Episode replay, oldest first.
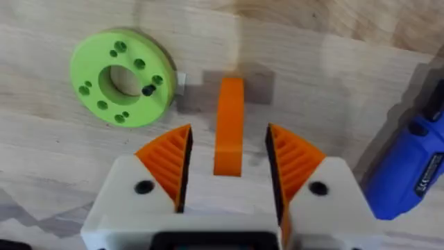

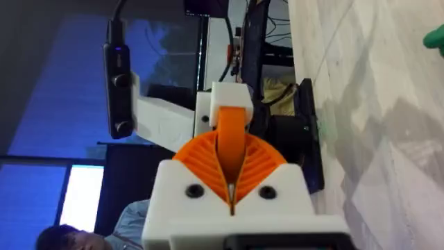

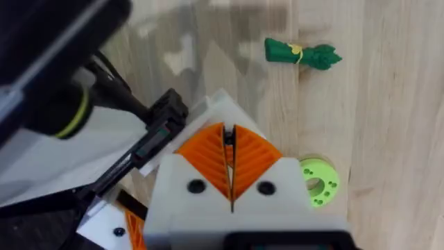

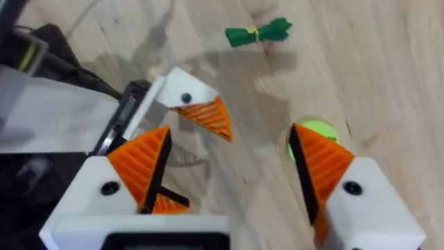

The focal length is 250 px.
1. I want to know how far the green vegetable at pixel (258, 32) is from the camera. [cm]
39.6
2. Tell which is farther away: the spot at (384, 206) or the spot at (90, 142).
spot at (90, 142)
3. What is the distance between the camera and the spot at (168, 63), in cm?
42.2
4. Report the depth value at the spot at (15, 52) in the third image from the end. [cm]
247.2
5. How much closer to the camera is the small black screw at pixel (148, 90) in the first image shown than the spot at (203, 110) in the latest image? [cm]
5.4
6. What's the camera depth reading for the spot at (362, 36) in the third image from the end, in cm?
31.5
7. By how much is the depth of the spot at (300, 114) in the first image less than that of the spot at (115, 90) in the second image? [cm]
5.9
